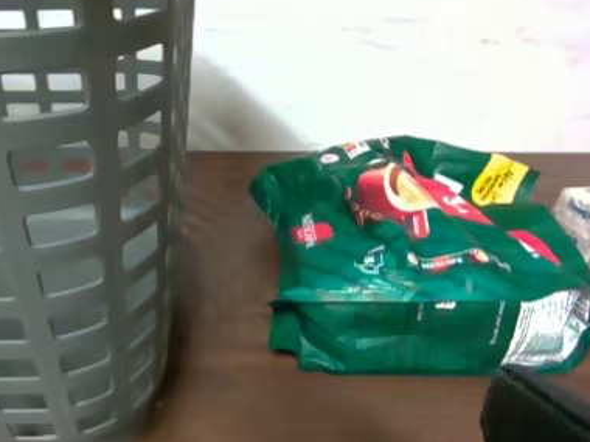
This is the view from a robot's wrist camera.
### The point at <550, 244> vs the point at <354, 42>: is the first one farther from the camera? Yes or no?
No

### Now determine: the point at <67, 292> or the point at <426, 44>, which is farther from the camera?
The point at <426, 44>

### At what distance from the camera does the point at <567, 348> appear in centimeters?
33.3 cm

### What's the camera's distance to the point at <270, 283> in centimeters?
40.8 cm

